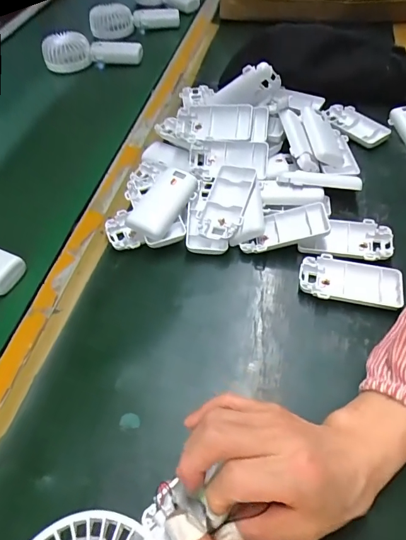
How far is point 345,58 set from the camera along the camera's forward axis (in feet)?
1.942

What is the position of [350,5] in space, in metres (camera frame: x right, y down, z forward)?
(0.302, -0.544, 0.799)

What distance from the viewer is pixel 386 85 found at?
0.627 metres

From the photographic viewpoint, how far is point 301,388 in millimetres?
330

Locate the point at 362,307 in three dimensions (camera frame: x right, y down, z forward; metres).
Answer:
(0.151, 0.036, 0.370)

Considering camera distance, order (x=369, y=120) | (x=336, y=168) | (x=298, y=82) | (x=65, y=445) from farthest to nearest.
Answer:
1. (x=298, y=82)
2. (x=369, y=120)
3. (x=336, y=168)
4. (x=65, y=445)

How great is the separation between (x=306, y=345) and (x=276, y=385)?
48mm

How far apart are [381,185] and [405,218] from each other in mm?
56

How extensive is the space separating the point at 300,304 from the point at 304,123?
0.266 meters

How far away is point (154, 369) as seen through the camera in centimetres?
34.6

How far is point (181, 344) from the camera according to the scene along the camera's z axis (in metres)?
0.360

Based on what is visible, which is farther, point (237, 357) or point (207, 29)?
point (207, 29)

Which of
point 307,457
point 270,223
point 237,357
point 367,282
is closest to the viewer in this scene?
point 307,457

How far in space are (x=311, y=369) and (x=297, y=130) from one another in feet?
1.006

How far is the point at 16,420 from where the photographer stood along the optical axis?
1.036 feet

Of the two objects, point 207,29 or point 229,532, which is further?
point 207,29

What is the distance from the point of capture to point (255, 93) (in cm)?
49.1

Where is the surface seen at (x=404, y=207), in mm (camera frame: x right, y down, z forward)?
(241, -75, 466)

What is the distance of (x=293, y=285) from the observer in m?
0.397

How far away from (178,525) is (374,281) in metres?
0.281

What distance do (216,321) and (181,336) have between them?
37 mm

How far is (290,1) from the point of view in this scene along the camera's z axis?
847 mm

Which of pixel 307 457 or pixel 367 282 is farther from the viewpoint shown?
pixel 367 282
